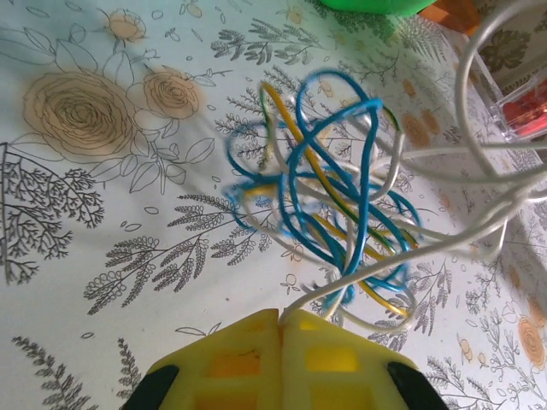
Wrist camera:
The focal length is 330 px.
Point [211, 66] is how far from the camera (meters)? around 0.180 m
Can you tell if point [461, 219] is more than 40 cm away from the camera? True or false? false
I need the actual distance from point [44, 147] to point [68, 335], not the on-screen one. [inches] around 2.6 in
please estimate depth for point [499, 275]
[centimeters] around 28.8 cm
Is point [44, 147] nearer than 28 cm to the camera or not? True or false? true
